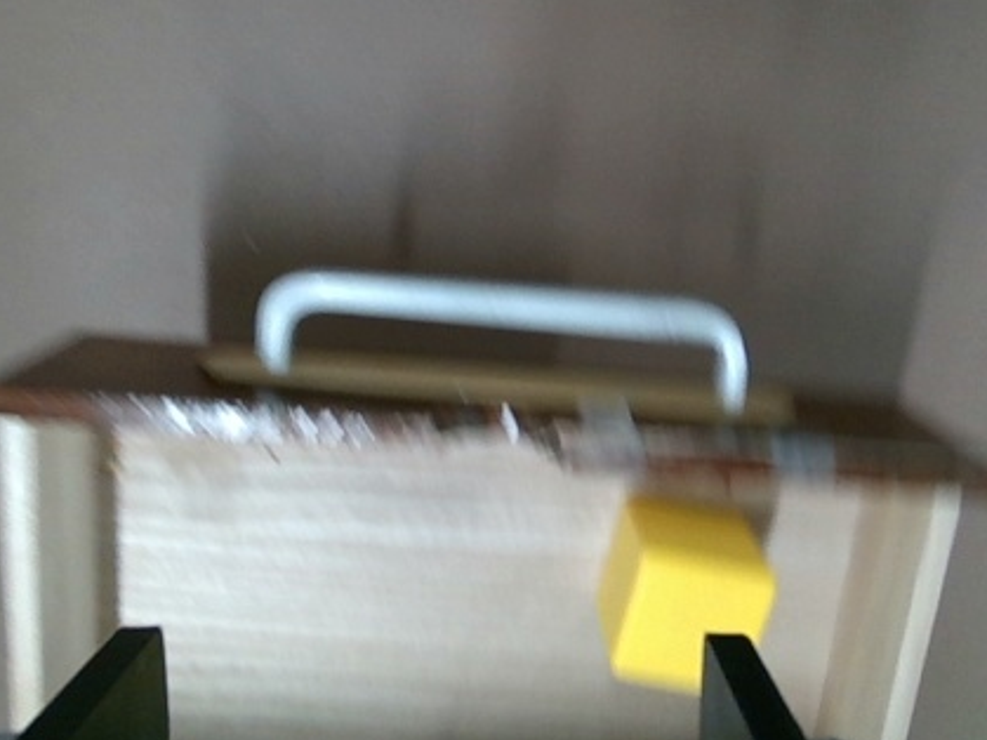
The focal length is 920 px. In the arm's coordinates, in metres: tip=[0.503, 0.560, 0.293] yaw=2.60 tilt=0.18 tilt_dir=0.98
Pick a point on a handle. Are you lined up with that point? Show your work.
Handle: at (300, 295)
Going straight down, the gripper lands at: (480, 269)
Error right in the picture ≈ -0.057 m
Error up in the picture ≈ 0.025 m (as if seen from straight overhead; perspective puts the point's pixel below the landing spot)
Picture right, in the arm's axes = (cos(yaw), sin(yaw)) = (cos(2.60), sin(2.60)) = (-0.857, 0.516)
Picture up, in the arm's axes = (-sin(yaw), cos(yaw)) = (-0.516, -0.857)
Move = error right * picture right + error up * picture up = -0.057 * (-0.857, 0.516) + 0.025 * (-0.516, -0.857) = (0.036, -0.051) m
New position = tip + move = (0.503, 0.560) + (0.036, -0.051) = (0.539, 0.509) m
Distance to move = sqrt(0.036^2 + (-0.051)^2) = 0.062 m
Lined up (within 0.02 m)? 0.062 >= 0.02, so no
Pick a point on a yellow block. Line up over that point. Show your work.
Yellow block: at (689, 573)
Going straight down, the gripper lands at: (480, 269)
Error right in the picture ≈ 0.078 m
Error up in the picture ≈ -0.080 m
Picture right, in the arm's axes = (cos(yaw), sin(yaw)) = (cos(2.60), sin(2.60)) = (-0.857, 0.516)
Picture up, in the arm's axes = (-sin(yaw), cos(yaw)) = (-0.516, -0.857)
Move = error right * picture right + error up * picture up = 0.078 * (-0.857, 0.516) + (-0.080) * (-0.516, -0.857) = (-0.026, 0.109) m
New position = tip + move = (0.503, 0.560) + (-0.026, 0.109) = (0.477, 0.669) m
Distance to move = sqrt((-0.026)^2 + 0.109^2) = 0.112 m
Already lined up (within 0.02 m)? 0.112 >= 0.02, so no
